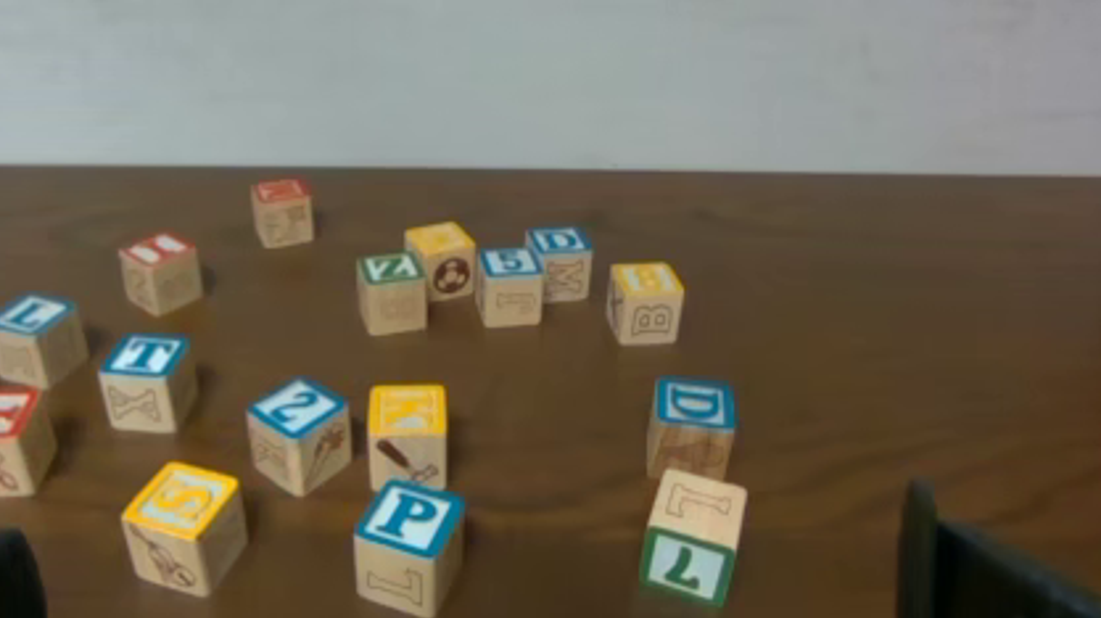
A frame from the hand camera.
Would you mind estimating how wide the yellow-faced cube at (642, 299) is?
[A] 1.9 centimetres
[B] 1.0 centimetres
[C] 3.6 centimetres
[C]
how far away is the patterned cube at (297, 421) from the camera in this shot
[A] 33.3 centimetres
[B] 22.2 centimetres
[A]
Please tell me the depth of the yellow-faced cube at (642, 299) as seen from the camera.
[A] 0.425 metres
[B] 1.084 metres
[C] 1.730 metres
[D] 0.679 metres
[A]
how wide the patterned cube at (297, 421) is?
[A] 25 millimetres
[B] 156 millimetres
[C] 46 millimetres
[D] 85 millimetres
[C]
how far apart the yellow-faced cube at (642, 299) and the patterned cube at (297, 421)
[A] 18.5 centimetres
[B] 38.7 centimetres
[A]
